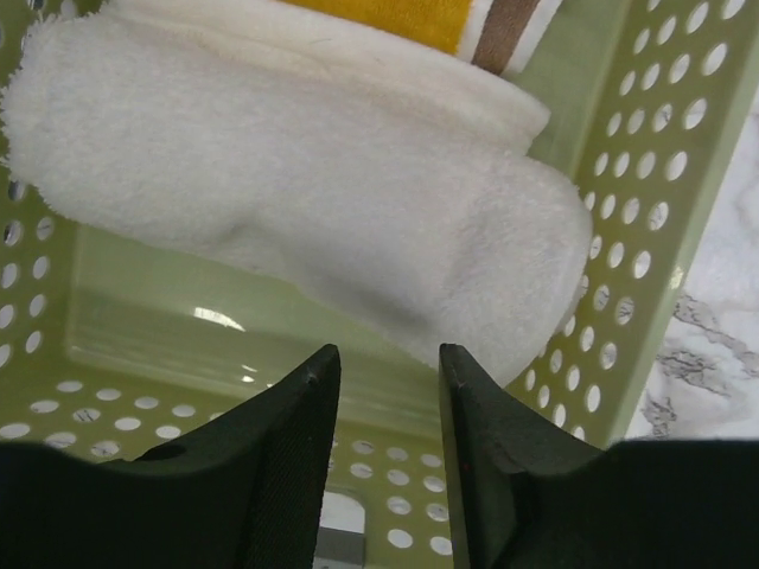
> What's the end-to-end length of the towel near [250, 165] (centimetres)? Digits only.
16.6
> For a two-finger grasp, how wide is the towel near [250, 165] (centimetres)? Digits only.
6.5
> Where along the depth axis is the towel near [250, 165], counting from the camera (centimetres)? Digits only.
14.1
